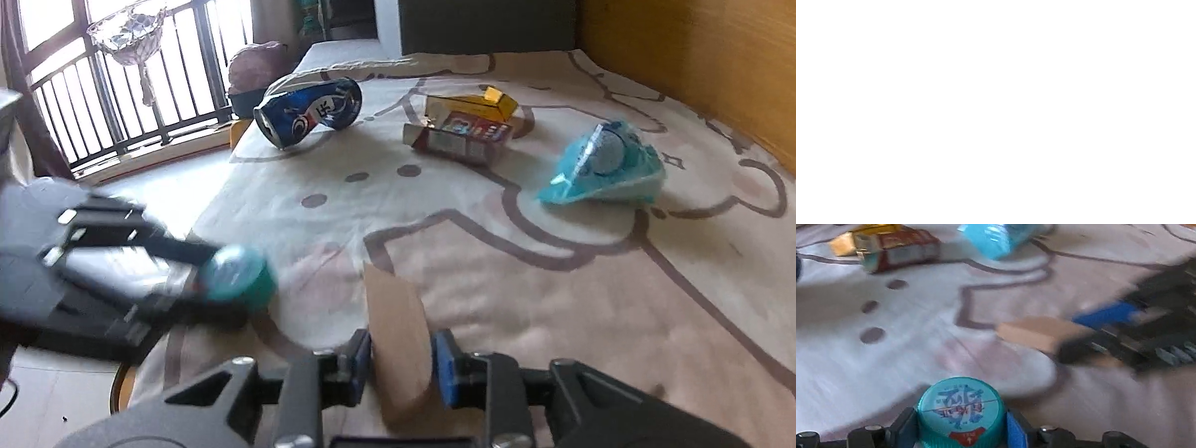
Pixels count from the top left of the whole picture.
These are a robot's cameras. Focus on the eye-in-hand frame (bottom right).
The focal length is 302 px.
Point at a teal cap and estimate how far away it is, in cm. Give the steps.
Pixel: (961, 417)
Opposite edges: (918, 419), (1005, 419)
Size in the image = 1005 − 918 = 87 px
True size ≈ 4.1 cm
Depth = focal length × true size ÷ size in the image = 302 × 4.1 ÷ 87 = 14.2 cm
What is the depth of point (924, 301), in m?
0.265
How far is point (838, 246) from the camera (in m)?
0.345
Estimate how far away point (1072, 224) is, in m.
0.424
